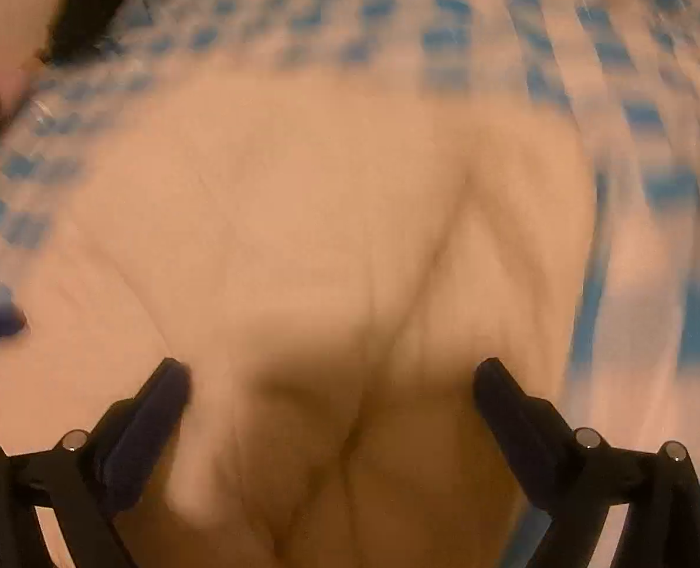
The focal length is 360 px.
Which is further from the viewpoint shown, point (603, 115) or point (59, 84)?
point (59, 84)

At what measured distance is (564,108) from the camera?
0.26 m

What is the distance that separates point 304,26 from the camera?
0.47m

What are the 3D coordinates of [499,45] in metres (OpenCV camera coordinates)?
(0.174, -0.265, 0.316)

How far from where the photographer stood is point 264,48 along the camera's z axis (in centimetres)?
46.8

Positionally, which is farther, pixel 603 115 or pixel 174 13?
pixel 174 13

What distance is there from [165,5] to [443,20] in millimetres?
696

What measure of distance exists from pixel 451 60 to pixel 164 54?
569 millimetres

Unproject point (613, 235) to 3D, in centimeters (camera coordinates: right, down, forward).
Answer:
(16.9, -2.8, 18.3)

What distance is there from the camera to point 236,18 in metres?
0.54

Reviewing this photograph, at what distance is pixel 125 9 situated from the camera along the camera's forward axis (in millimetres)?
587

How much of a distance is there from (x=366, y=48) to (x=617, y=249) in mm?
377

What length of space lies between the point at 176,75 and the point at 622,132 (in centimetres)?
67.4

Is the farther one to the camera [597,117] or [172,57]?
[172,57]

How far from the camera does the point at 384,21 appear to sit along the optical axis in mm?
412

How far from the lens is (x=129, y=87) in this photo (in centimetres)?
53.1

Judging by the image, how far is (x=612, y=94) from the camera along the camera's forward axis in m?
0.26

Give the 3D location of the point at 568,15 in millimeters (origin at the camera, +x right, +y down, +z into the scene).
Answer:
(300, -351, 312)

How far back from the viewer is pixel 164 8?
1.936 ft

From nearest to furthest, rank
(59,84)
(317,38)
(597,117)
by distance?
(597,117) → (317,38) → (59,84)

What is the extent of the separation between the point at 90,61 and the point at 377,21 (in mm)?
816

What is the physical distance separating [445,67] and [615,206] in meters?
0.23

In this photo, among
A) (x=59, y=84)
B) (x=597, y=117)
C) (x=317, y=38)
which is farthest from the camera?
(x=59, y=84)
